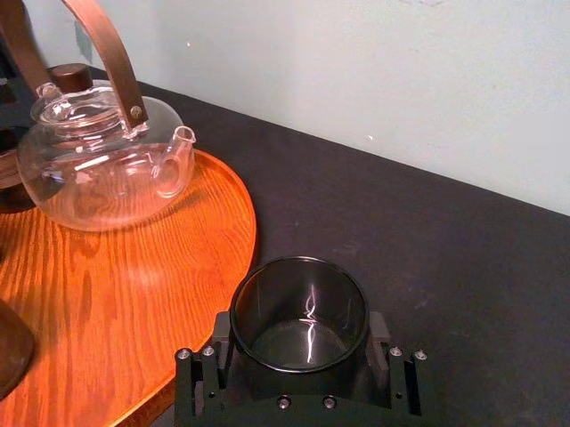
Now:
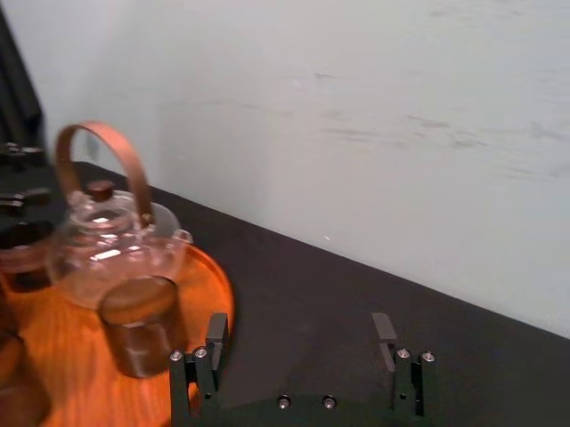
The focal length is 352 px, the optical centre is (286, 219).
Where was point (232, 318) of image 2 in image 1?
[252, 237]
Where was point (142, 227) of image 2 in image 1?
[133, 125]
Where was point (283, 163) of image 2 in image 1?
[316, 37]
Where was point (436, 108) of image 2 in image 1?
out of view
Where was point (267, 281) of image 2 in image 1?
[299, 193]
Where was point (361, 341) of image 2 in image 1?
[424, 268]
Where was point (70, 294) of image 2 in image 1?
[57, 214]
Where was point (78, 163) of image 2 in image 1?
[76, 66]
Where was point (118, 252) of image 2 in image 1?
[107, 159]
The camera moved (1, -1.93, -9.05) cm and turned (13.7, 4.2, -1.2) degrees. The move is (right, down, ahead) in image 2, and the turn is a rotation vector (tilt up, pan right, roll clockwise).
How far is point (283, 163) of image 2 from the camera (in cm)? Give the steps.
In image 1: (316, 37)
Lens distortion: small
Without the rotation = (316, 37) rotated by (-13.7, -4.2, 1.2) degrees = (291, 134)
Disparity in y = 134 - 163 = -29 px
Pixels from centre = 134 - 219 = -85 px
Depth = (focal length * move down - pixels from centre * move ahead) / disparity = (352 * (-1.93) - (-85) * (-9.05)) / (-29) = (-679.36 - 769.25) / (-29) = -1448.61 / (-29) = 50.0 cm
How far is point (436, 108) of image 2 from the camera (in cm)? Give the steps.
In image 1: out of view, so can't triangulate
Estimated depth ≈ 34.7 cm
